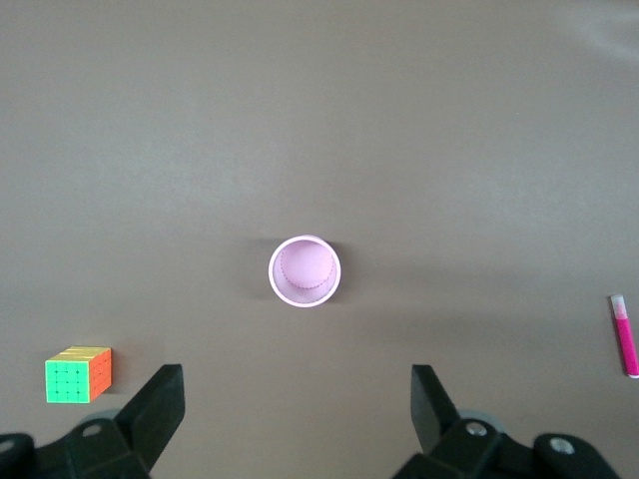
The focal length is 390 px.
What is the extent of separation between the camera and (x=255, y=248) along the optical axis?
57.9cm

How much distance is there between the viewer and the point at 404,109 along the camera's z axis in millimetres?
566

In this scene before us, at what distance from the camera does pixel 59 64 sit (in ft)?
1.817

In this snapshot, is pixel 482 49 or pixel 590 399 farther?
pixel 590 399

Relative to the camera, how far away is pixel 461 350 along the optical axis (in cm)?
59.4

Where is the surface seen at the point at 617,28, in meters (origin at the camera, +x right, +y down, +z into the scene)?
(0.429, -0.313, 0.560)

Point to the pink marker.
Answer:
(626, 338)

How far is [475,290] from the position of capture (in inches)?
23.17

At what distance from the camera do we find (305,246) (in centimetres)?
57.4

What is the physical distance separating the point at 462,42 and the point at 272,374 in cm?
57.0

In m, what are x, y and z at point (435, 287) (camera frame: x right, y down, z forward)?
(0.172, 0.067, 0.587)

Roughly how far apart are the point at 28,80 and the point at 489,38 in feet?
2.203

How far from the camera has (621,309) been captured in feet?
1.924

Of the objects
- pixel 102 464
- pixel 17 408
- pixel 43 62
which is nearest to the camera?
pixel 102 464

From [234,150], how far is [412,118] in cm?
26.7

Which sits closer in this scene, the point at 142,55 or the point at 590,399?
the point at 142,55

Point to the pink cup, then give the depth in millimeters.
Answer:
(305,270), 578 millimeters

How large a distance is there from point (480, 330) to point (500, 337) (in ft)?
0.110

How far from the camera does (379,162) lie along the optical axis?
22.52 inches
